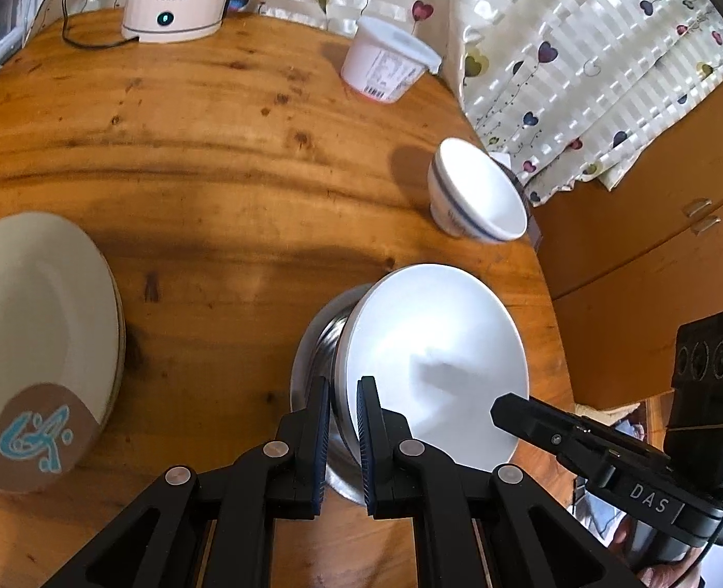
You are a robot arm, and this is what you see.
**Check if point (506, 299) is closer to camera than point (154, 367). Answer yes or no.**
No.

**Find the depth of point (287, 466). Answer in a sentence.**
I'd say 0.073 meters.

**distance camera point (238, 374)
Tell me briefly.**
Roughly 0.168 meters from the viewpoint.

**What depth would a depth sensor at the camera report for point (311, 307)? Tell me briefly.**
About 0.206 meters from the camera.

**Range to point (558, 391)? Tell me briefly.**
Depth: 0.315 meters.

